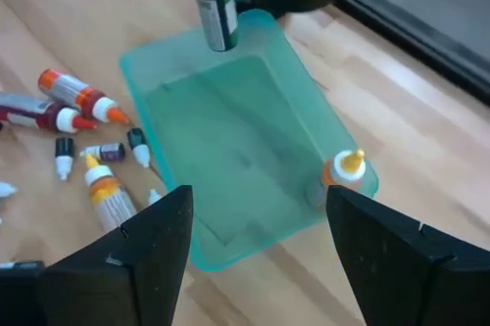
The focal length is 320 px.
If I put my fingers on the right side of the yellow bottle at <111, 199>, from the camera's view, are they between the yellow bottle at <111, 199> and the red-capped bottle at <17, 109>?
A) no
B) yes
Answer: A) no
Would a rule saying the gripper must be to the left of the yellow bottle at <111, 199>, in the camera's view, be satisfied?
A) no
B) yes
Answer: A) no
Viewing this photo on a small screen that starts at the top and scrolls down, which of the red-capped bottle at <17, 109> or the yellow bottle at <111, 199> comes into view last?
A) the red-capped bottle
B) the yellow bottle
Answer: B) the yellow bottle
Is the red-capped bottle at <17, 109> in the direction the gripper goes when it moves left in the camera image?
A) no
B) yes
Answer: B) yes
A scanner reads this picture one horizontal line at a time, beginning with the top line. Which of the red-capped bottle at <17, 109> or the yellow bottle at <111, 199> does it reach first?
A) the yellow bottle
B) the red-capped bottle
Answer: B) the red-capped bottle
